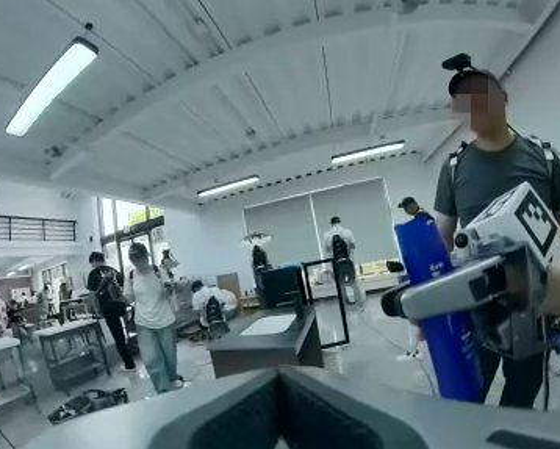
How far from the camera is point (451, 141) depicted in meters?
3.620

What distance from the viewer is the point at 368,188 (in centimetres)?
486.1

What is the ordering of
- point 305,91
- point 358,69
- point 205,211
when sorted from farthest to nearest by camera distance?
point 205,211 → point 305,91 → point 358,69

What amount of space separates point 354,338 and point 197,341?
2.576 metres

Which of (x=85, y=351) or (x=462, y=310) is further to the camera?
(x=85, y=351)

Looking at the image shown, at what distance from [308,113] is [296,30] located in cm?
142.4

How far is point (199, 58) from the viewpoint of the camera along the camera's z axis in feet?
5.862

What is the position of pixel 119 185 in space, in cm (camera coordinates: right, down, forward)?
(-278.1, -73.4, 365.6)

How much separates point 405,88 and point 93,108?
3551 millimetres

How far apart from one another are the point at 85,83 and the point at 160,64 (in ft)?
2.322

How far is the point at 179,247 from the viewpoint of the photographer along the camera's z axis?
5.702m

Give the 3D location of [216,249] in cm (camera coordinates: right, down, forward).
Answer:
(-150.0, 58.1, 544.3)

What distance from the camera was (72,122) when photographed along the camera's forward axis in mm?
1962

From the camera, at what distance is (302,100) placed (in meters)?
2.733

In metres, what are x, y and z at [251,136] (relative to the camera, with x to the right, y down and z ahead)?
(-0.414, -1.277, 3.344)

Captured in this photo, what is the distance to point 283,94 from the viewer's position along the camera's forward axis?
255.9cm

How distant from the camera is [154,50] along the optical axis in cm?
156.3

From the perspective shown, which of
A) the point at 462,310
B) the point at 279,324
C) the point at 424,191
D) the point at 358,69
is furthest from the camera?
the point at 424,191

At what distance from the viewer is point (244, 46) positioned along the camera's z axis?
1723 mm

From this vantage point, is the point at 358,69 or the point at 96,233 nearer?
the point at 358,69

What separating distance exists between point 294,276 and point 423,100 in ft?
9.894

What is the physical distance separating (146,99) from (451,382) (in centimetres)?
265.1

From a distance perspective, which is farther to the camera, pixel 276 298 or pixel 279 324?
pixel 276 298
